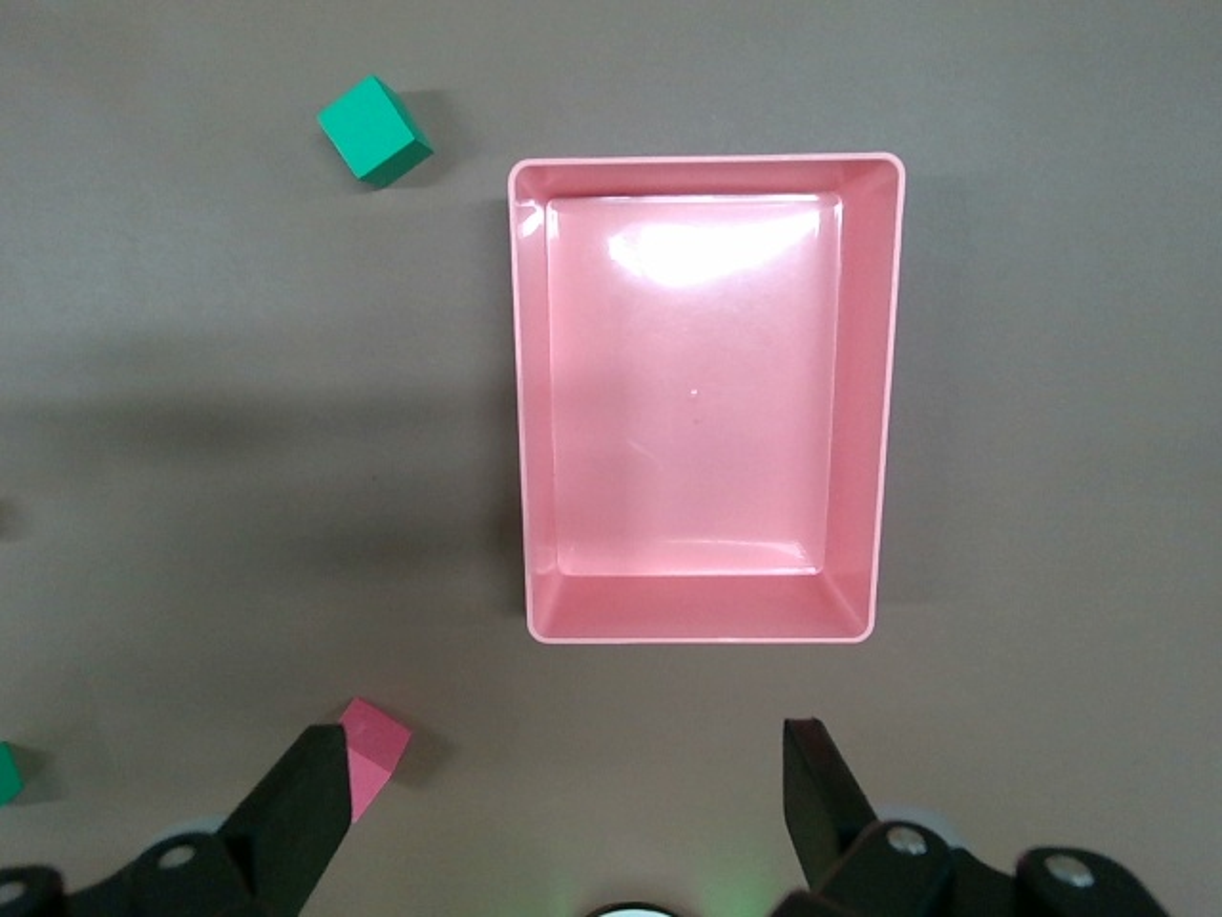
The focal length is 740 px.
The green cube seen at (x=367, y=123) and the pink tray seen at (x=707, y=300) are 26.7 centimeters apart.
The true width of the green cube seen at (x=367, y=123) is 5.2 centimeters.
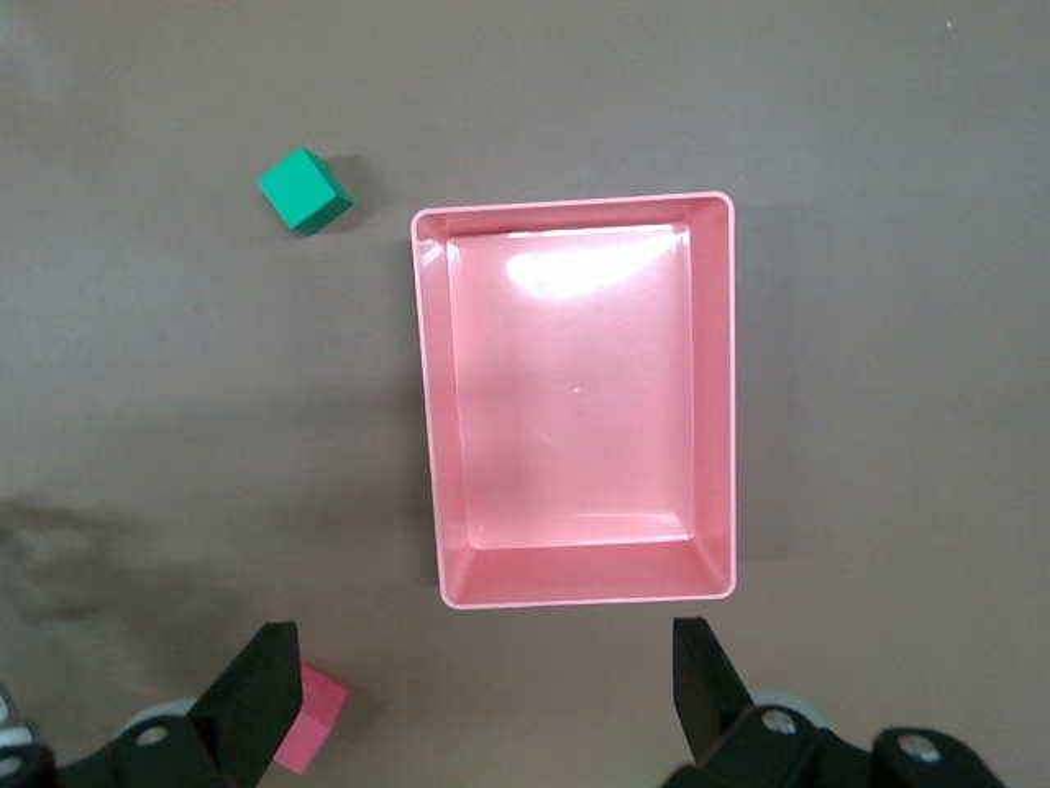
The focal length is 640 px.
The pink cube seen at (x=322, y=696) and the pink tray seen at (x=578, y=319) are 44.7 centimeters apart.
